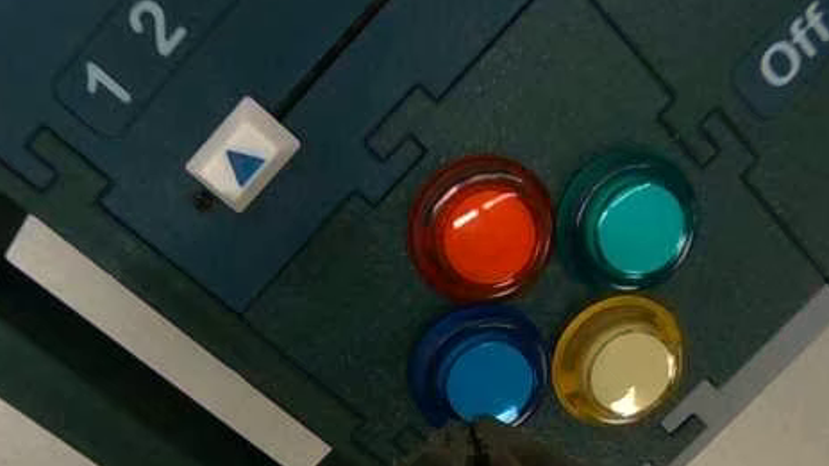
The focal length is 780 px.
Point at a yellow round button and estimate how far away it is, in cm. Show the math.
Position in the image: (620, 359)
Opposite edges: (551, 358), (683, 358)
Apparent size = 683 − 551 = 132 px
Real size ≈ 3.1 cm
Depth = focal length × real size / apparent size = 780 × 3.1 / 132 = 18.3 cm
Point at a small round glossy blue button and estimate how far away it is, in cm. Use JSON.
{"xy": [479, 370], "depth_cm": 17.2}
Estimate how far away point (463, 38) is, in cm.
15.8
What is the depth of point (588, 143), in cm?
16.9
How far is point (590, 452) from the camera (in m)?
0.19
